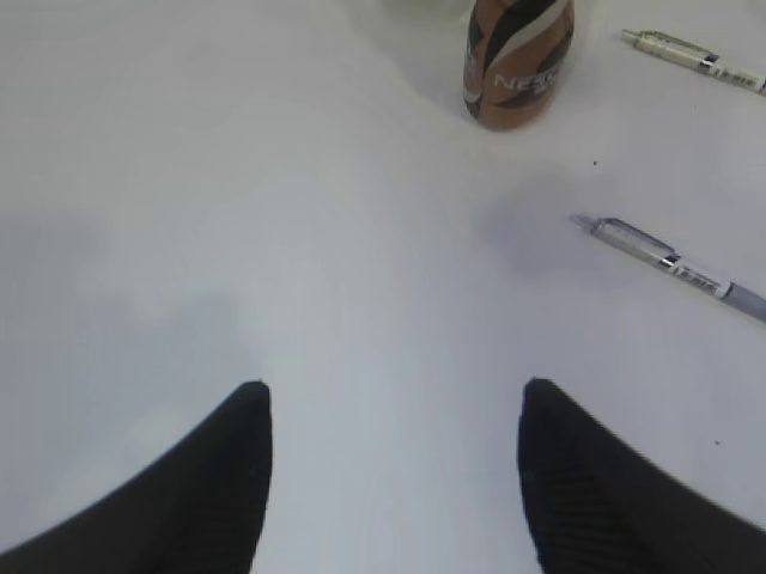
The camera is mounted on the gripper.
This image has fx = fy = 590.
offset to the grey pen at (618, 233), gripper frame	138 mm right, 37 mm down, 243 mm forward
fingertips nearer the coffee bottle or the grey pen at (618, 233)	the coffee bottle
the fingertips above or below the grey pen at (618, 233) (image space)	below
